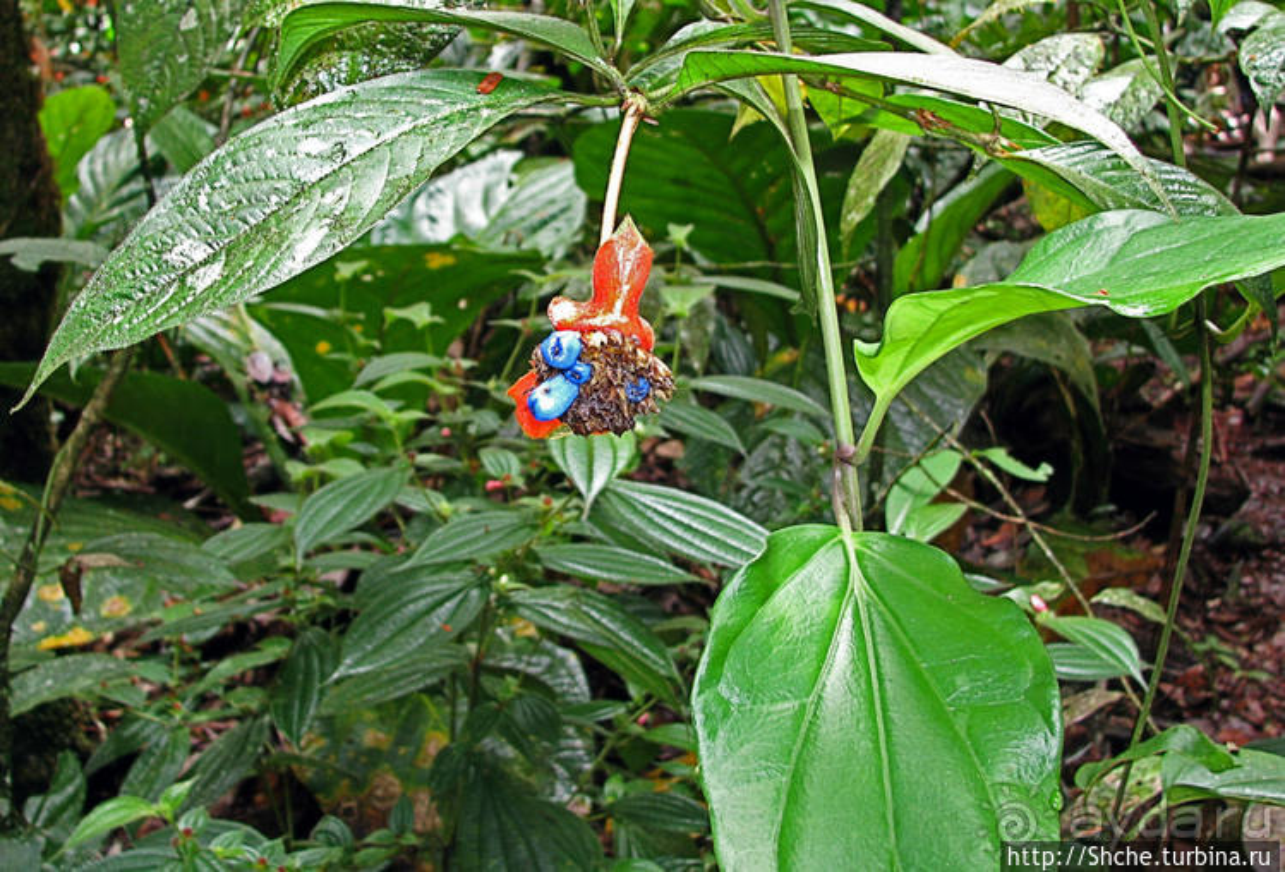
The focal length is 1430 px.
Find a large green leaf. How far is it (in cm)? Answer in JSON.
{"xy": [280, 205], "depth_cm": 33.9}
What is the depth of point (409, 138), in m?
0.348
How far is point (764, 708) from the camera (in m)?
0.324
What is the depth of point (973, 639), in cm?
33.5
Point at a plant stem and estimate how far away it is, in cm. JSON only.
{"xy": [620, 162], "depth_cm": 35.2}
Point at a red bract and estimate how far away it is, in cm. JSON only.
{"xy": [613, 290], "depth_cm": 38.1}
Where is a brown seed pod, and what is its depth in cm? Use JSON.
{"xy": [611, 383], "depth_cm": 37.7}
